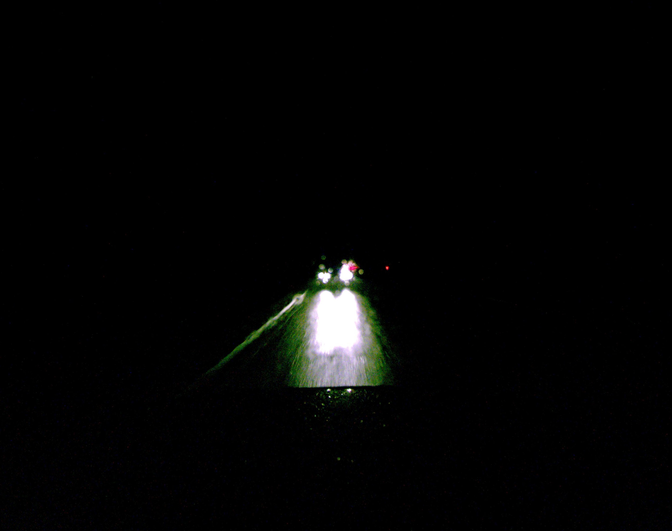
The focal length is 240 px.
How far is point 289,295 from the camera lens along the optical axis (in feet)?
41.3

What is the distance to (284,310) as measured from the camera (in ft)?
27.8

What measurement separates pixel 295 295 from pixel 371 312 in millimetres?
5664

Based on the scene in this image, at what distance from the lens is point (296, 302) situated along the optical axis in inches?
412

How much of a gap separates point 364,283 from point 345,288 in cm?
379

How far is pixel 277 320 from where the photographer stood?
705 cm

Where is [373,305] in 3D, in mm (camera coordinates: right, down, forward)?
(1472, 1503, 9610)

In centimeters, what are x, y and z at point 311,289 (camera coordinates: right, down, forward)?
(-177, 143, 1592)

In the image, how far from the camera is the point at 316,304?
1043 centimetres

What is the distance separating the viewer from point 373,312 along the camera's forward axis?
8.13m

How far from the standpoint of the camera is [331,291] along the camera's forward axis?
49.4ft

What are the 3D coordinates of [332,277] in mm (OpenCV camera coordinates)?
(-329, 671, 17181)

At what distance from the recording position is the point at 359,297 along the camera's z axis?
12058 mm

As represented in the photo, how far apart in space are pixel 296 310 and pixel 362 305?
2.68m

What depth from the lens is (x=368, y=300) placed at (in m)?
10.9
